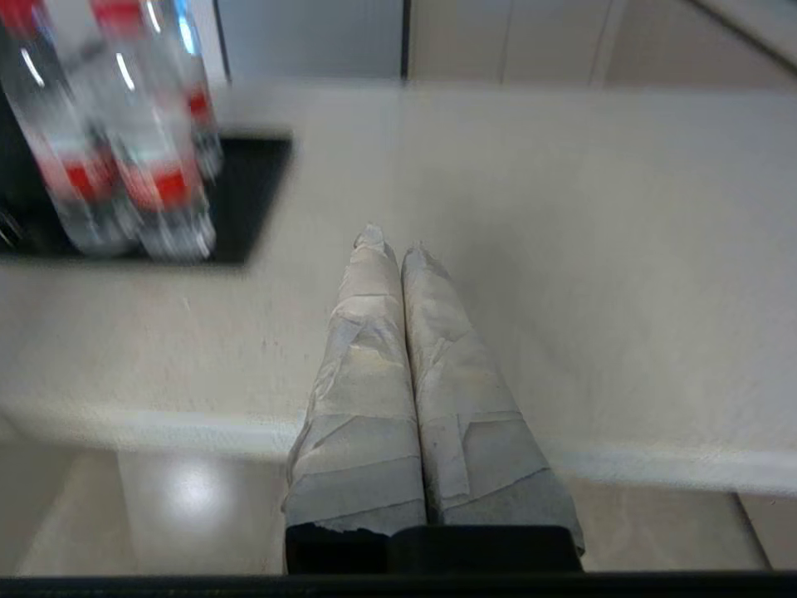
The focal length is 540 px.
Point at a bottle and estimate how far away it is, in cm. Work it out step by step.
Position in the image: (64, 138)
Edges: (27, 139), (85, 114)
Span in the image = sqrt((85 - 27)^2 + (139 - 114)^2) = 63 px
Actual span ≈ 5.0 cm
Distance from the camera = focal length * actual span / span in the image = 540 * 5.0 / 63 = 42.9 cm
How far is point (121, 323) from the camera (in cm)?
41.5
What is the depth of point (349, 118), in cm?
65.0
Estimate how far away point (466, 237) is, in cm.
47.4
